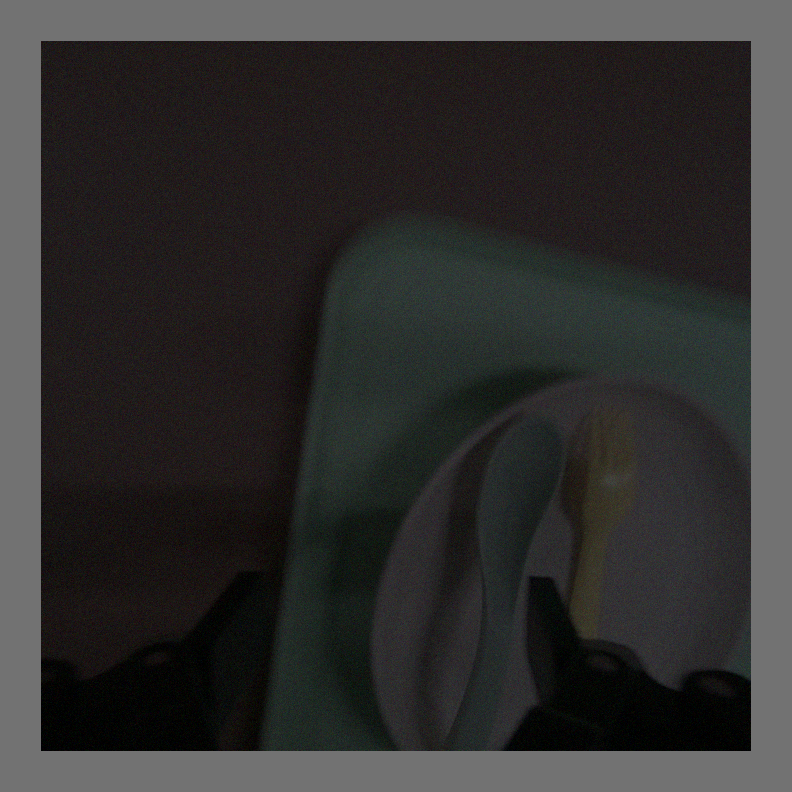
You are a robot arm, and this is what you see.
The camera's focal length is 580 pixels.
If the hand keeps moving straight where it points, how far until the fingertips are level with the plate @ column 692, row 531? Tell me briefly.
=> 12 centimeters ahead.
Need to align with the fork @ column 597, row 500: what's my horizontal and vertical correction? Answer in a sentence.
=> That's 8 centimeters to the right and 1 centimeter up.
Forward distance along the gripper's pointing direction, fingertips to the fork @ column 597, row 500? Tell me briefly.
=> 8 centimeters in the pointing direction.
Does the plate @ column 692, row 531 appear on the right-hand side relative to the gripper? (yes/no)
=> Yes.
